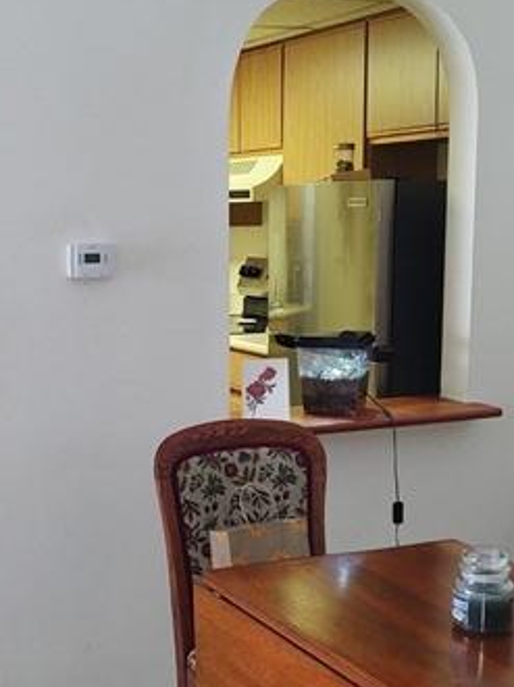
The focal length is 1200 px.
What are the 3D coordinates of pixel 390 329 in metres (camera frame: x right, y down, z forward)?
(0.43, -0.04, 3.95)

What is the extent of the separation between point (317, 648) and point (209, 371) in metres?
1.41

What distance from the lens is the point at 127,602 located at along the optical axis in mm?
3201

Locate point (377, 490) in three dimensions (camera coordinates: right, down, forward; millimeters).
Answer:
(356, 437, 3598)

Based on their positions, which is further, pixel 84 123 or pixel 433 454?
pixel 433 454

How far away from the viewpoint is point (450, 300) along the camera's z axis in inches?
148

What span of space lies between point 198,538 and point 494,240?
59.6 inches

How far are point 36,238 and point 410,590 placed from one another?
1.34 m

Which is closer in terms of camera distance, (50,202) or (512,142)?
(50,202)

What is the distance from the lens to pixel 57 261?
3.05 m

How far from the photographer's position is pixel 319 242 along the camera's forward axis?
421 centimetres

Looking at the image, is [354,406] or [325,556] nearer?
[325,556]

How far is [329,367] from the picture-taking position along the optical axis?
3.47m

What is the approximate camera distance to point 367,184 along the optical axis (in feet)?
13.1

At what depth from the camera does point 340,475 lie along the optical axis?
353 centimetres

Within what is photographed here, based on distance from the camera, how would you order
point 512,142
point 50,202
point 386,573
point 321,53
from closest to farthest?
1. point 386,573
2. point 50,202
3. point 512,142
4. point 321,53

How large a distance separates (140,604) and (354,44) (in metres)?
2.55

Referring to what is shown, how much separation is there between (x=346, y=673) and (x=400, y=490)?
179cm

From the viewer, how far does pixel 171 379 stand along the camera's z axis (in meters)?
3.23

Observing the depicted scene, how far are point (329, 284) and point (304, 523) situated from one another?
1569mm

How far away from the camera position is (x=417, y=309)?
13.1ft

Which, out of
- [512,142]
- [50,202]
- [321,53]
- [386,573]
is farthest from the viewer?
[321,53]

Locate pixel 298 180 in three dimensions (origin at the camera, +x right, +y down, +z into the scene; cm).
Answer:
(17, -70, 527)
